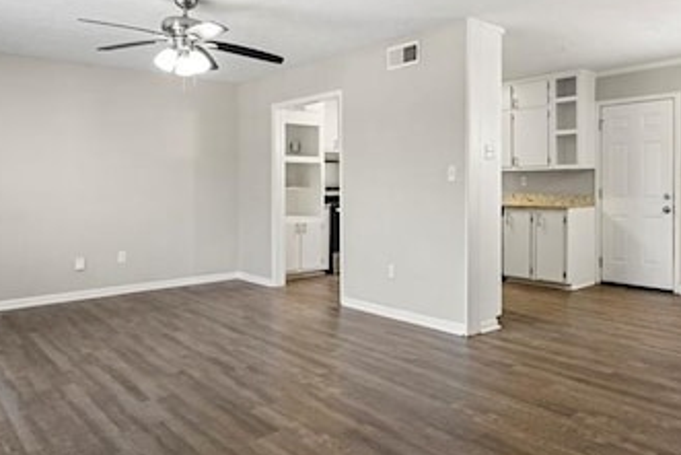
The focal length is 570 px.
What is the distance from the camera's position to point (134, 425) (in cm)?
308

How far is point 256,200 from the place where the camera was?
23.3ft

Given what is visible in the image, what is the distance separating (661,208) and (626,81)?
1479 millimetres

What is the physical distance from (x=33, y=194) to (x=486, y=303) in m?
4.54

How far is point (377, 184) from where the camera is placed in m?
5.24

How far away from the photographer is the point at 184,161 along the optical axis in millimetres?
7003

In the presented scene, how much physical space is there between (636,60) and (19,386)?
5983 millimetres

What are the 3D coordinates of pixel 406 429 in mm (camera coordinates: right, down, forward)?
(340, 972, 2846)

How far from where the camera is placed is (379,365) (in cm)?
382

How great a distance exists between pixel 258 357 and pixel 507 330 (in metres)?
1.95

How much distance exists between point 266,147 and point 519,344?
155 inches

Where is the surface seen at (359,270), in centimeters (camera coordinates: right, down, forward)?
(21, 40, 550)

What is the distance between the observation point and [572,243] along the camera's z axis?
611cm

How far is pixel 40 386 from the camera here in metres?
3.74

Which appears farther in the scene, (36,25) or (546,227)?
(546,227)

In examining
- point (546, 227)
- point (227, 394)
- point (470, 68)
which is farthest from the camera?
point (546, 227)

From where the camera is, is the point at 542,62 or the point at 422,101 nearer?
the point at 422,101

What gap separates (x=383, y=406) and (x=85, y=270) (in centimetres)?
436

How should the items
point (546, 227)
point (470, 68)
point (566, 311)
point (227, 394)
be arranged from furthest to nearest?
1. point (546, 227)
2. point (566, 311)
3. point (470, 68)
4. point (227, 394)

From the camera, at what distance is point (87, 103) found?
6.29 metres

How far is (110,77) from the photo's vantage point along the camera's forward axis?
6.39 metres

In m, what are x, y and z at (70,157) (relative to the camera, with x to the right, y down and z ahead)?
(-2.72, -0.75, 6.24)

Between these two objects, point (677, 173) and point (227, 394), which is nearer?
point (227, 394)
